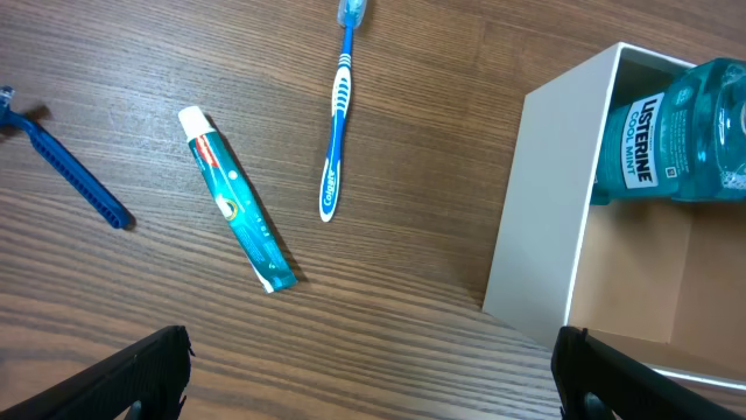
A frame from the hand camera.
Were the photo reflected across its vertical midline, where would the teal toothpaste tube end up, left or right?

right

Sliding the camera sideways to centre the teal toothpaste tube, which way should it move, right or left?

left

